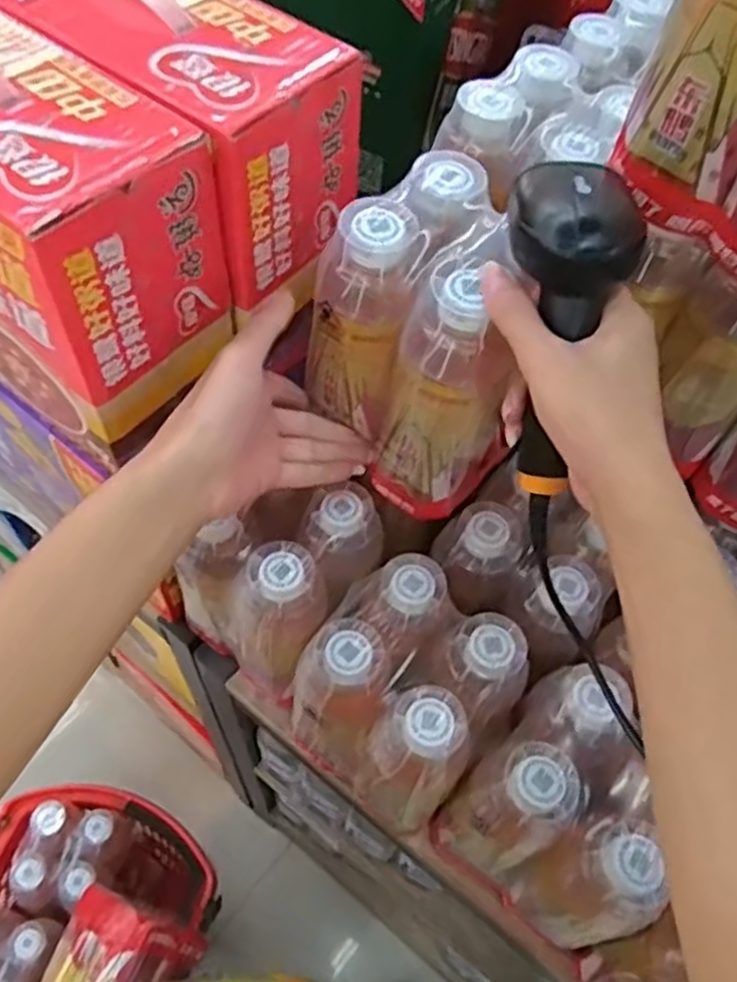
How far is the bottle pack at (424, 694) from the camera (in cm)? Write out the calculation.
Edges: (506, 618), (353, 794)
Physical span ≈ 16.8 cm
Apparent span = √((506 - 353)² + (794 - 618)²) = 233 px
Focal length ≈ 750 px
Distance = focal length · physical span / apparent span = 750 · 16.8 / 233 = 54.1 cm
